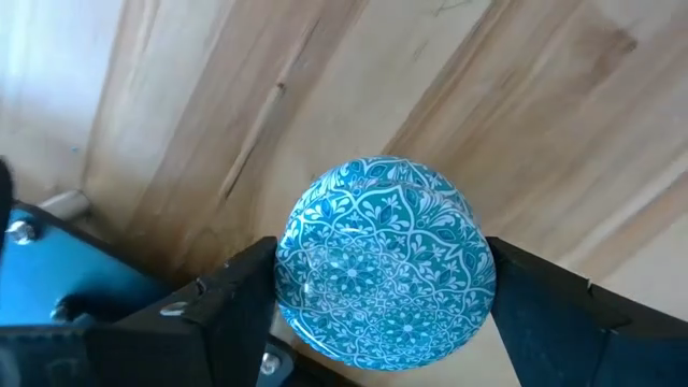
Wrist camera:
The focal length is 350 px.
**Question:** Say which is nearer to the lens: the blue tin at (384,263) or pixel (583,240).
**Answer:** the blue tin at (384,263)

**Question:** How far is pixel (63,155) from me, looking through this camera?
**Answer:** ~15.2 centimeters

**Question:** What's the distance to pixel (230,216) from the camera position?
**Answer:** ~15.7 centimeters

**Question:** Measure pixel (263,370) to the blue tin at (384,263), straight line.
**Answer:** ~8.8 centimeters

**Question:** How far is pixel (263,370) from me, looking through this camera?
**Answer:** ~14.5 centimeters

**Question:** What's the length of the vector from pixel (230,216) to pixel (82,253)?
**Answer:** ~5.8 centimeters

